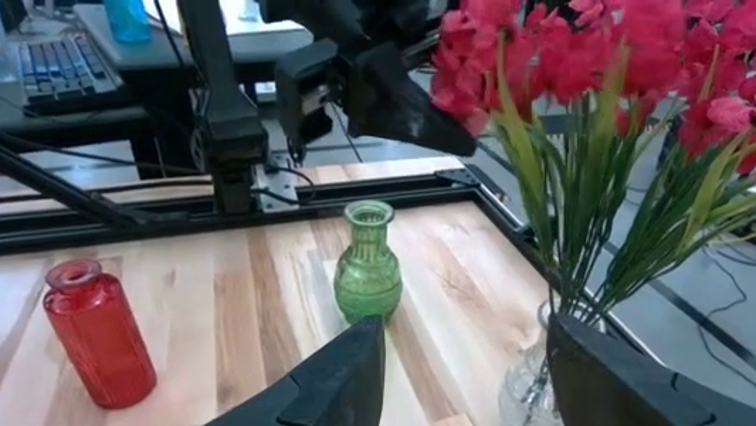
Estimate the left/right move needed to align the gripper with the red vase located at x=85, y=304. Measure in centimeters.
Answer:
left by 26.7
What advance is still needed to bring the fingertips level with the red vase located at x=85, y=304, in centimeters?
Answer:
20.9
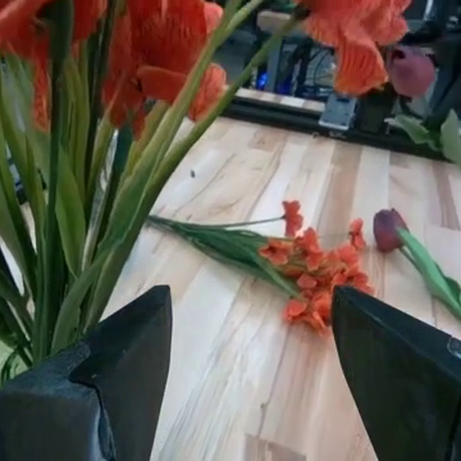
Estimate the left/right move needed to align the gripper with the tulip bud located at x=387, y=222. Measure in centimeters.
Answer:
right by 17.4
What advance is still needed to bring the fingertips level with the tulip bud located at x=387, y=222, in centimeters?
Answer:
32.5
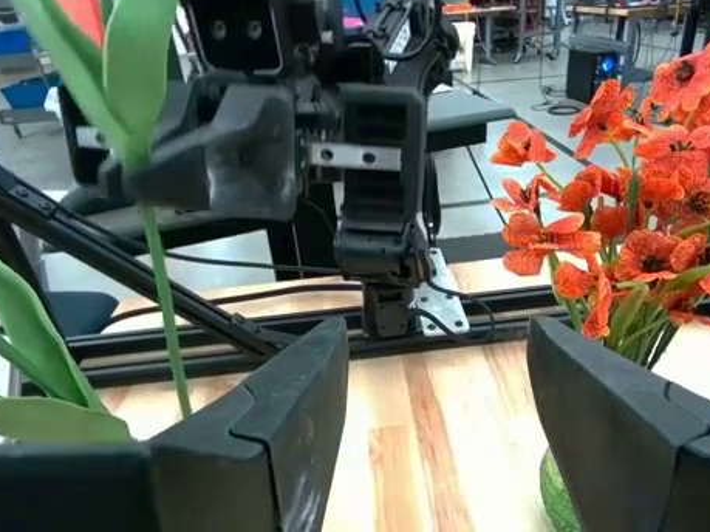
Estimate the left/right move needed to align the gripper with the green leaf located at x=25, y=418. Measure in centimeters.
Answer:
left by 12.8
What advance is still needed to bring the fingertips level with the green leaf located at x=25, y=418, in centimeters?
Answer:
3.3
